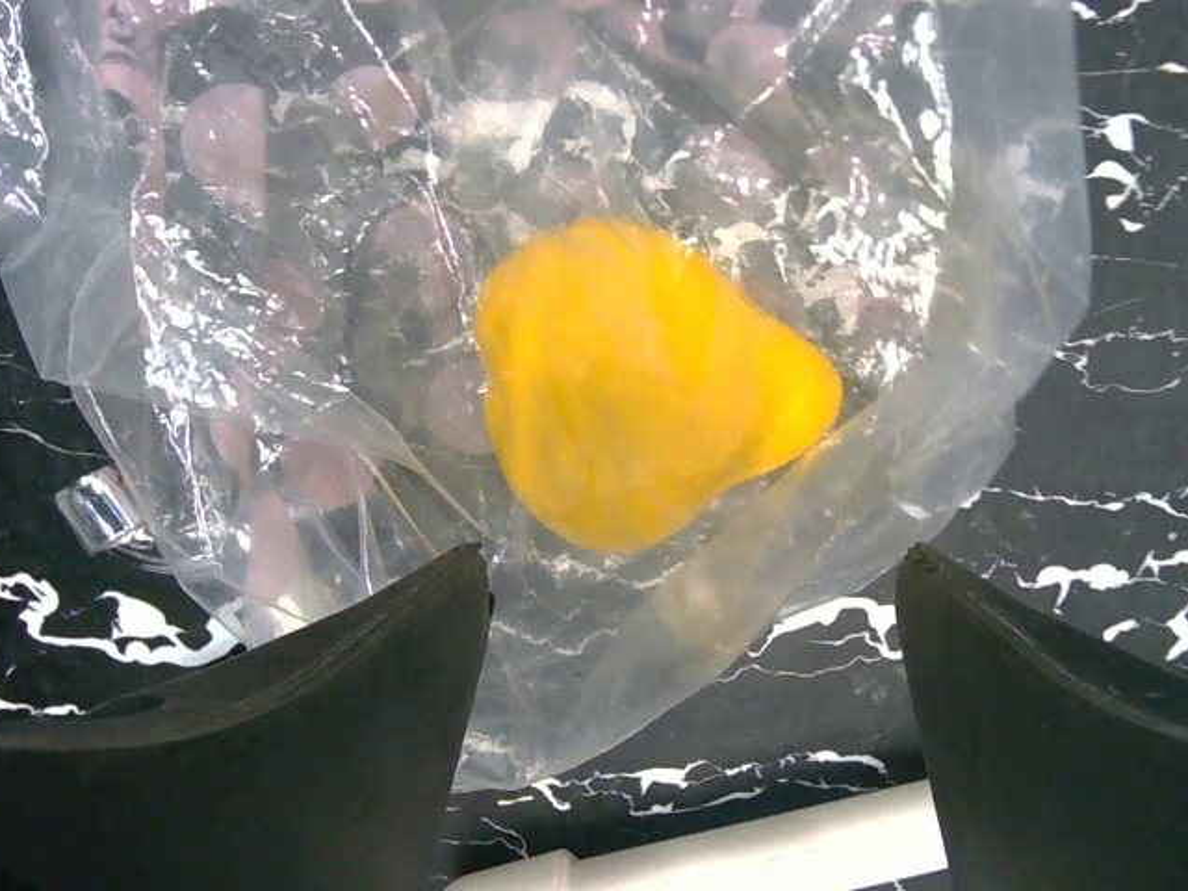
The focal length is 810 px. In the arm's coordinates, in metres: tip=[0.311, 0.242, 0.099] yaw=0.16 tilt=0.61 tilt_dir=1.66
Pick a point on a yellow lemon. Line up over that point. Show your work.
Yellow lemon: at (646, 381)
Where the gripper would land: (679, 473)
Error right in the picture: about -0.007 m
Error up in the picture: about 0.023 m
Picture right, in the arm's axes = (cos(yaw), sin(yaw)) = (cos(0.16), sin(0.16)) = (0.987, 0.159)
Picture up, in the arm's axes = (-sin(yaw), cos(yaw)) = (-0.159, 0.987)
Move = error right * picture right + error up * picture up = -0.007 * (0.987, 0.159) + 0.023 * (-0.159, 0.987) = (-0.011, 0.022) m
New position = tip + move = (0.311, 0.242) + (-0.011, 0.022) = (0.300, 0.264) m
Distance to move = sqrt((-0.011)^2 + 0.022^2) = 0.025 m
Lined up before the move (within 0.02 m)? 0.025 >= 0.02, so no
